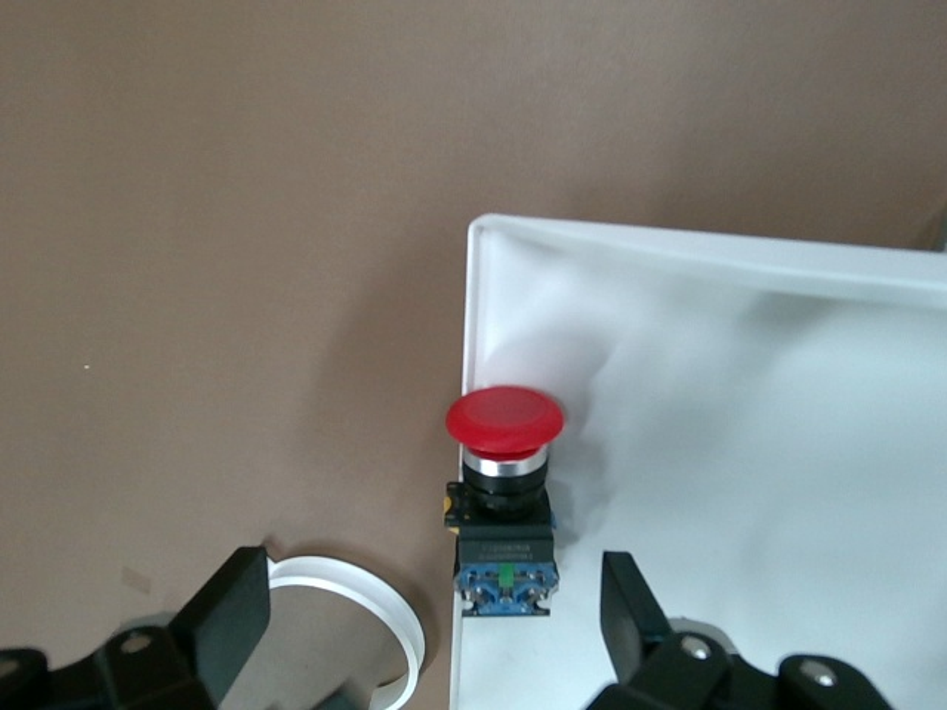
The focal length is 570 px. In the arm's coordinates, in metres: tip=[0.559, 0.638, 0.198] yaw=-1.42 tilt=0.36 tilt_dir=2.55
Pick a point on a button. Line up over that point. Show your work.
Button: at (503, 503)
Where the gripper would land: (469, 494)
Error right in the image ≈ 0.012 m
Error up in the image ≈ -0.001 m
Image right, in the arm's axes = (cos(yaw), sin(yaw)) = (cos(-1.42), sin(-1.42)) = (0.150, -0.989)
Image up, in the arm's axes = (-sin(yaw), cos(yaw)) = (0.989, 0.150)
Move = error right · image right + error up · image up = 0.012 · (0.150, -0.989) + (-0.001) · (0.989, 0.150) = (0.001, -0.012) m
New position = tip + move = (0.559, 0.638) + (0.001, -0.012) = (0.560, 0.626) m
Distance to move = √(0.001² + (-0.012)²) = 0.012 m
Lined up to begin with (within 0.02 m)? 0.012 < 0.02, so yes
